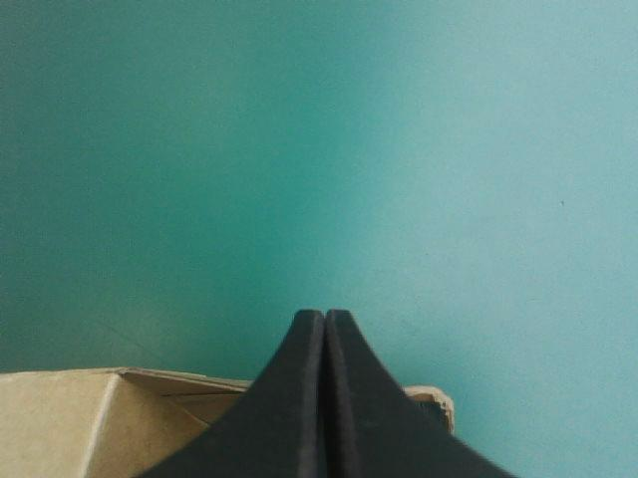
### Does aligning the hand with the teal-green cover near (x=300, y=149) involve moving right?
No

### Determine if the end effector, advanced 20 inches along its pointing direction, would still be short of the teal-green cover near (x=300, y=149).
No

